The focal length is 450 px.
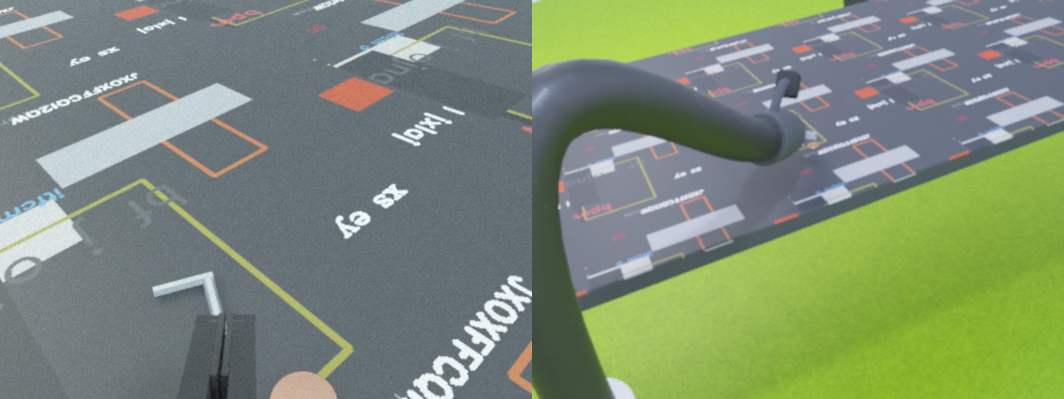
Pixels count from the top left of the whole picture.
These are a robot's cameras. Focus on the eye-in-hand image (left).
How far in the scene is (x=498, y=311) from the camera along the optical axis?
163 mm

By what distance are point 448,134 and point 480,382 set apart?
0.498 ft

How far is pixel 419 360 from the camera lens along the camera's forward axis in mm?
151

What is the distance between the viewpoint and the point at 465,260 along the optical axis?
0.183m

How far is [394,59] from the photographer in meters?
0.341

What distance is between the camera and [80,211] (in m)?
0.225

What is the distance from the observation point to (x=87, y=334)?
168 mm

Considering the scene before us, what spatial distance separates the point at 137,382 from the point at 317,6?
411 mm

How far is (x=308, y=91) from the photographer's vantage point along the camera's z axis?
1.017 ft

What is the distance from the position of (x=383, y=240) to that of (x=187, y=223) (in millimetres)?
90

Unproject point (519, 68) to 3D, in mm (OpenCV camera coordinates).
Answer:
(177, -92, 316)

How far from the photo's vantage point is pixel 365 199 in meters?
0.217

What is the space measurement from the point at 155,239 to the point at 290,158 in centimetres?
8.8

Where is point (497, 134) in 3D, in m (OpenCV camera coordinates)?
(0.129, -0.036, 0.253)

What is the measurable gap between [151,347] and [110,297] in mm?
32

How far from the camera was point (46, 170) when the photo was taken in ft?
0.840

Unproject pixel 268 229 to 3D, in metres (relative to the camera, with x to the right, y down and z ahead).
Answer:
(0.001, 0.014, 0.206)

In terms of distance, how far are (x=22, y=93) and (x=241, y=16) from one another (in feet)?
0.714
